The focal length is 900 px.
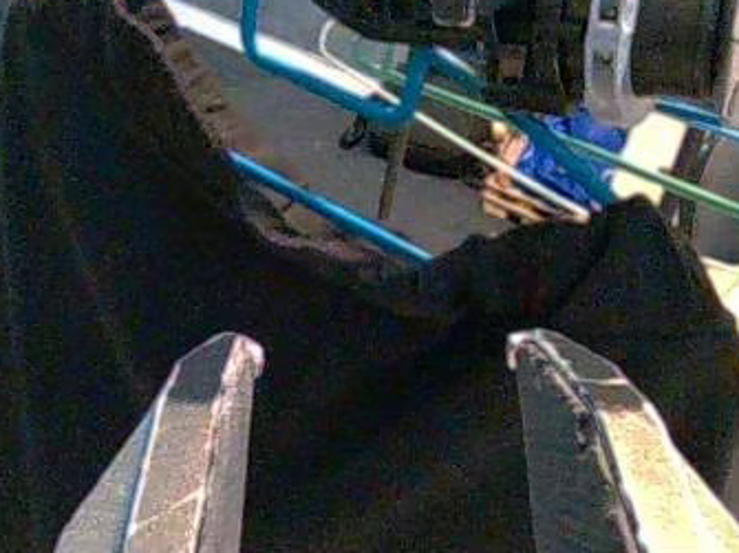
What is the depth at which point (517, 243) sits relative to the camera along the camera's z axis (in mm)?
286

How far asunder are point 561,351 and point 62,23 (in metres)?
0.276

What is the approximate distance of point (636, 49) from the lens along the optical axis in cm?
25.5

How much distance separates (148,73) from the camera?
30.5 centimetres

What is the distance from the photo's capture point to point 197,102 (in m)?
0.304

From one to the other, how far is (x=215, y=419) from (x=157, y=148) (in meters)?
0.244

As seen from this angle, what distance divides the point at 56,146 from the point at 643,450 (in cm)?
30.0

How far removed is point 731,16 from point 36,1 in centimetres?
24.0

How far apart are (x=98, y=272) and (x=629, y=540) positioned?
0.291m

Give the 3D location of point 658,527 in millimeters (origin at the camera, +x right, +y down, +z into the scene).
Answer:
(23, 20, 75)

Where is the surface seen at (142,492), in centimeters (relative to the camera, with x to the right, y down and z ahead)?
(-2.0, 1.9, 7.7)

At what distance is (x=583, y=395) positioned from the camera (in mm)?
89

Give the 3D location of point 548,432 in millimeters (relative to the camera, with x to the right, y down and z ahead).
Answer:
(19, 17, 96)

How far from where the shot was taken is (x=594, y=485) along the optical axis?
0.275 ft

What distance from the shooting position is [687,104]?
0.269 m

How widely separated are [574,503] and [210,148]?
235mm

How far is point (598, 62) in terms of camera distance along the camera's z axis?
0.260 m

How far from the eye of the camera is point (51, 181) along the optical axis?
0.342 metres
